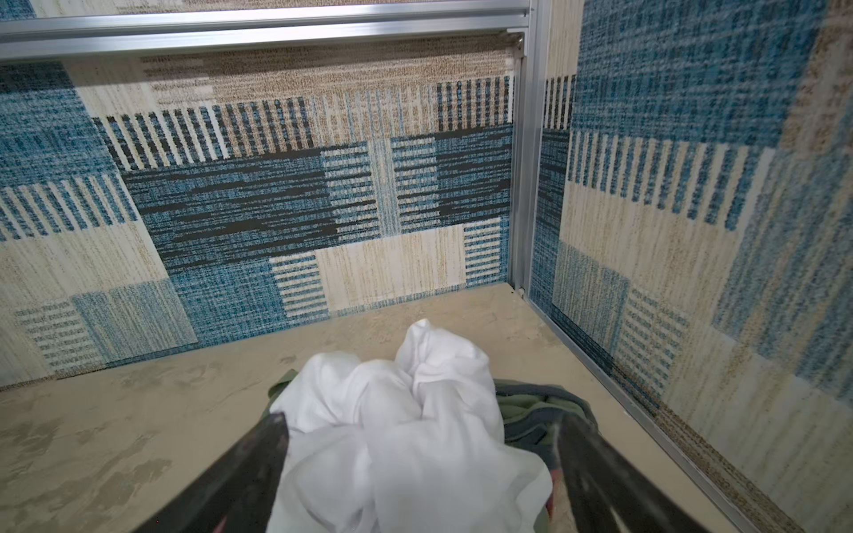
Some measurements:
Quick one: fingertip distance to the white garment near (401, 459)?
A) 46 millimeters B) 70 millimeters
B) 70 millimeters

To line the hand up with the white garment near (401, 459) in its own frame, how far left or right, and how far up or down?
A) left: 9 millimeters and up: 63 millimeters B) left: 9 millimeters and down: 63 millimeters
B) left: 9 millimeters and down: 63 millimeters

